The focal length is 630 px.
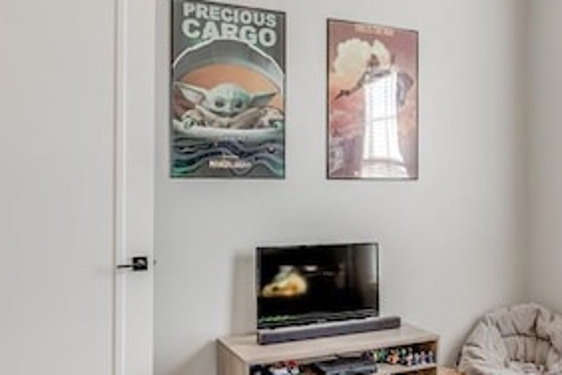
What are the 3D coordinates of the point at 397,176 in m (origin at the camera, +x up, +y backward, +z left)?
(0.06, -3.57, -0.68)

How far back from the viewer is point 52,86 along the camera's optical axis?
9.34ft

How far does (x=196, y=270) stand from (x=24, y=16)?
52.4 inches

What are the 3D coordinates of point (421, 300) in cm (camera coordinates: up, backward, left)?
(-67, -360, -83)

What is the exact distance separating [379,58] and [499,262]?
4.83 feet

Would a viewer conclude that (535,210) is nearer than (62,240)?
No

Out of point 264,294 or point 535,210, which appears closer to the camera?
point 264,294

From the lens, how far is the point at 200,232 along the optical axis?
3183mm

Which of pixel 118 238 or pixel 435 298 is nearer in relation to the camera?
pixel 118 238

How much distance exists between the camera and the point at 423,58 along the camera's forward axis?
3.65 meters

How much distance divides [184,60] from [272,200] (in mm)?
809

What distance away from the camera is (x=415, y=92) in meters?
3.63

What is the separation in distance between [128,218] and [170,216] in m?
0.26

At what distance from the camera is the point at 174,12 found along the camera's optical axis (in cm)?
315

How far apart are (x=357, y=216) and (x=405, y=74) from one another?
2.87 ft

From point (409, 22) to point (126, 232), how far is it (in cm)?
197

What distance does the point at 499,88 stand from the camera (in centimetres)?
383

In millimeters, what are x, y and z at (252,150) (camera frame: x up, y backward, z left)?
(185, -3251, 133)

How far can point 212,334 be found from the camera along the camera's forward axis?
3.19 meters

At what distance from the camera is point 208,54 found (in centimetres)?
319

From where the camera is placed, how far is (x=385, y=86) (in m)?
3.55
